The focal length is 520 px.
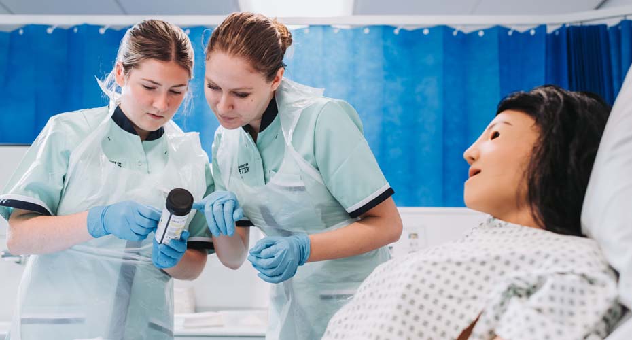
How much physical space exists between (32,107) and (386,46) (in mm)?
1740

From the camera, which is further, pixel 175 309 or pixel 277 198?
pixel 175 309

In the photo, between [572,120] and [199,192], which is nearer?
[572,120]

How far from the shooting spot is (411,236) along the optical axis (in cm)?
235

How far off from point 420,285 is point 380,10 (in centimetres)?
260

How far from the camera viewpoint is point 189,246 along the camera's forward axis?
145 centimetres

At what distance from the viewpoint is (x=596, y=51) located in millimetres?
2504

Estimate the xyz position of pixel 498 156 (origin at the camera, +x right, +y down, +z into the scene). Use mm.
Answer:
(313, -24, 885)

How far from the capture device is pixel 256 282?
2393mm

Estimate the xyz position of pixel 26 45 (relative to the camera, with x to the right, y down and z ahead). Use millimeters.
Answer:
(-1408, -607, 2514)

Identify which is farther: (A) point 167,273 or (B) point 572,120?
(A) point 167,273

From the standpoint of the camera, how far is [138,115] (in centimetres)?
137

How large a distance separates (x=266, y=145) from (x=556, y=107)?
29.0 inches

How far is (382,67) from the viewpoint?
2510mm

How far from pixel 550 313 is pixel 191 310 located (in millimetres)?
1905

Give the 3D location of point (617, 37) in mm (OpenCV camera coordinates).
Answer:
(1447, -634, 2479)

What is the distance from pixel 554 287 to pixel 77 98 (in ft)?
7.88

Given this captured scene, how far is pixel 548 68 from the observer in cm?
253

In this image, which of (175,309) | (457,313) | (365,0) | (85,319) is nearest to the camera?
(457,313)

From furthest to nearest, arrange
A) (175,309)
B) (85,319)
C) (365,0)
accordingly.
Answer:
(365,0) > (175,309) > (85,319)

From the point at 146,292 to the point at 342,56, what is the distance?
5.13 feet

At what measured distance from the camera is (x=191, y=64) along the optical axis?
4.64 feet

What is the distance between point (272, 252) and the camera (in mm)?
1165
